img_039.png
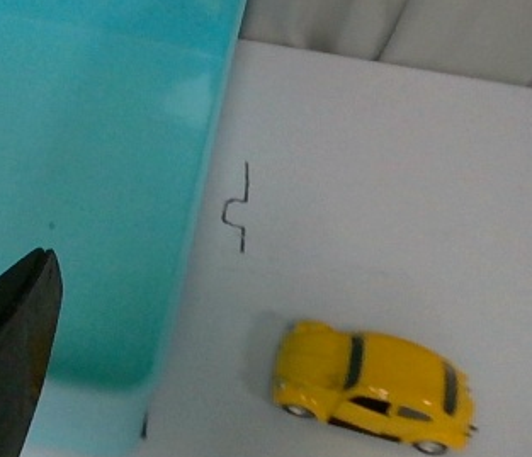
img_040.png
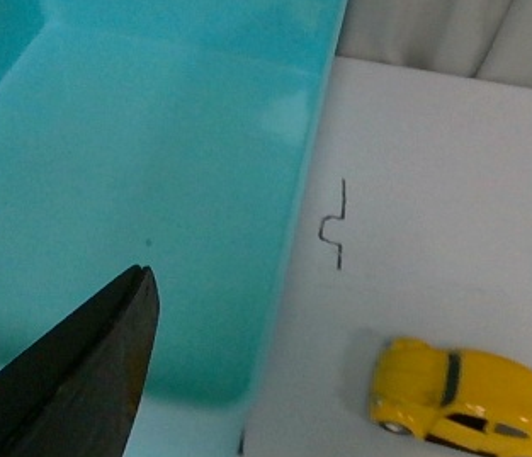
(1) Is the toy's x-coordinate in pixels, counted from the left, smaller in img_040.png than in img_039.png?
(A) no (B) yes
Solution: A
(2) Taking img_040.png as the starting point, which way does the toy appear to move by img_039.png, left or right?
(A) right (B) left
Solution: B
